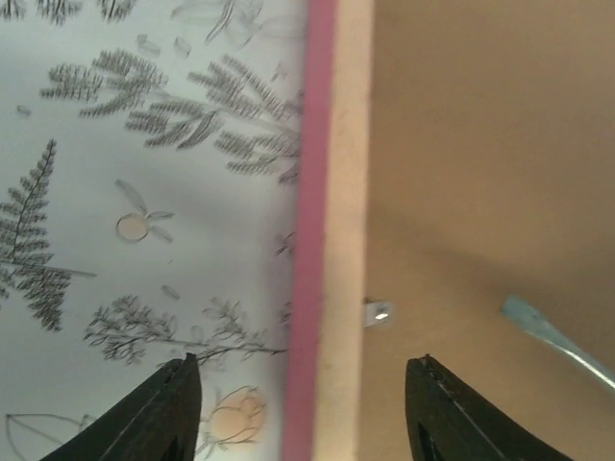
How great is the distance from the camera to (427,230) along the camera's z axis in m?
0.157

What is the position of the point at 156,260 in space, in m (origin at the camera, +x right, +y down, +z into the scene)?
(-0.044, 0.009, 0.119)

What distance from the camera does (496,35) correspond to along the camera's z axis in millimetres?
187

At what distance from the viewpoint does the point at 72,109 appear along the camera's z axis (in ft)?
0.365

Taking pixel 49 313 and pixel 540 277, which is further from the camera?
pixel 540 277

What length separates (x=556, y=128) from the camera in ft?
0.673

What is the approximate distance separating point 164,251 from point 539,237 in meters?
0.164

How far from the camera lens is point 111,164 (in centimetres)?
11.5

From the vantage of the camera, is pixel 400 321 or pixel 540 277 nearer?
pixel 400 321

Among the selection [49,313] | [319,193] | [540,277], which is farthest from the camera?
[540,277]

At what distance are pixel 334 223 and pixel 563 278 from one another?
137mm

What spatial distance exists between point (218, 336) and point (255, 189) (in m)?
0.048

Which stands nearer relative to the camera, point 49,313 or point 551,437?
point 49,313

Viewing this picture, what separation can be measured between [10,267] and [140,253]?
32 mm

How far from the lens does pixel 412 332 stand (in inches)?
5.95

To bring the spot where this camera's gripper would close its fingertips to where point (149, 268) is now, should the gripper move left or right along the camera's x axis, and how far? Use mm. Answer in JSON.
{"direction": "left", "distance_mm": 44}

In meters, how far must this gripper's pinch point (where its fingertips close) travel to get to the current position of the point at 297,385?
0.038

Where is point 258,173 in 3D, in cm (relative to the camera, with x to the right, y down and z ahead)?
(-1.6, -1.9, 13.7)

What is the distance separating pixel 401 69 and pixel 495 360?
12.2 cm

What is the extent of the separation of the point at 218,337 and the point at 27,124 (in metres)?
0.079

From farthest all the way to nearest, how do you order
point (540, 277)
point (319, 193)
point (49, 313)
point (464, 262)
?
1. point (540, 277)
2. point (464, 262)
3. point (319, 193)
4. point (49, 313)

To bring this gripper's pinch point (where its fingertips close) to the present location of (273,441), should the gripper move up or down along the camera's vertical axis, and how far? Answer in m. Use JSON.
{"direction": "down", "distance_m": 0.033}

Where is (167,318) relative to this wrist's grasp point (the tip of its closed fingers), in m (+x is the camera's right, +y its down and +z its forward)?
(-0.039, -0.009, 0.024)

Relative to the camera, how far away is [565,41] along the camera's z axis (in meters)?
0.214

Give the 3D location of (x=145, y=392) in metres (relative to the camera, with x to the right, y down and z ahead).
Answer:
(-0.029, 0.029, 0.072)

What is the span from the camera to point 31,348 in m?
0.102

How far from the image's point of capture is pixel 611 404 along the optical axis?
0.690 feet
